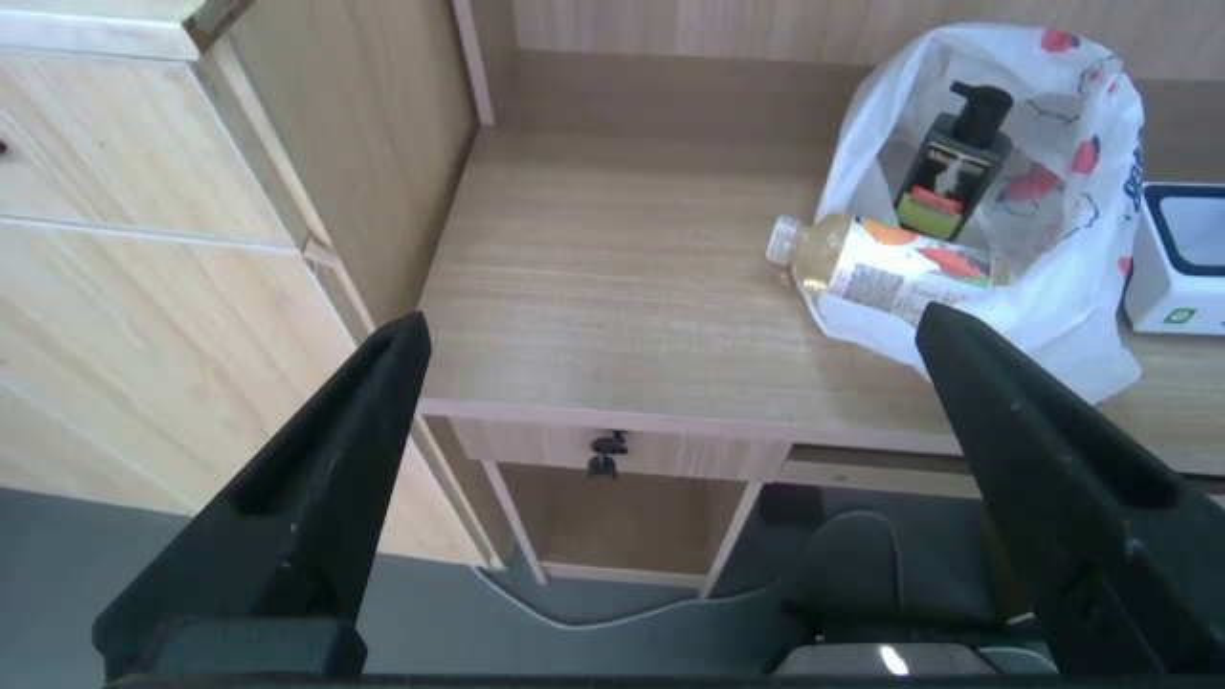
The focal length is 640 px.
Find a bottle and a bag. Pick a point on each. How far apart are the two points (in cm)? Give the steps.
Bottle: pixel (967, 146), depth ≈ 47.2 cm
Bag: pixel (1082, 209), depth ≈ 41.2 cm
Offset in the image plane ≈ 7.4 cm
Depth offset = 47.2 - 41.2 = 6.0 cm
Straight-line distance = √(offset in the image plane² + depth offset²) = √(7.4² + 6.0²) = 9.5 cm
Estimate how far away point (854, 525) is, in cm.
109.3
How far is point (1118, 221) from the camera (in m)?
0.405
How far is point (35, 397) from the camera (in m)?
0.689
